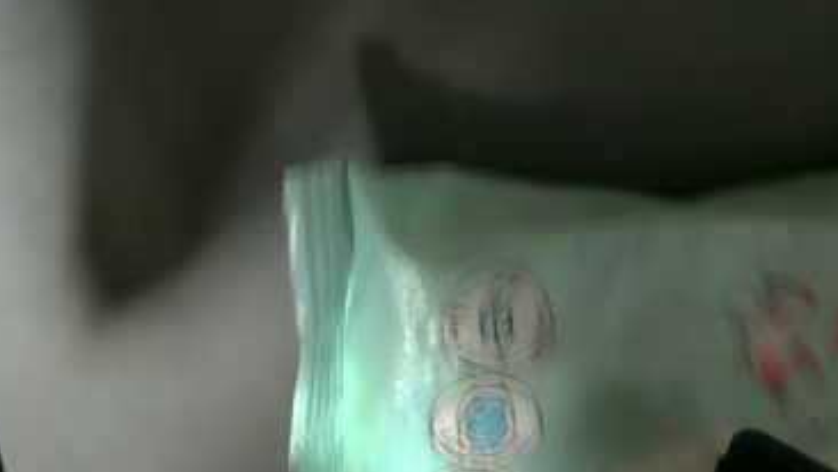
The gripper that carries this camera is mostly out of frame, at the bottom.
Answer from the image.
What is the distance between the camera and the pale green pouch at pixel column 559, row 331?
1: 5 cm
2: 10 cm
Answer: 2
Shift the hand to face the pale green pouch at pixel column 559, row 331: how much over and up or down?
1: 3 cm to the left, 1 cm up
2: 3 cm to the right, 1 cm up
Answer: 2
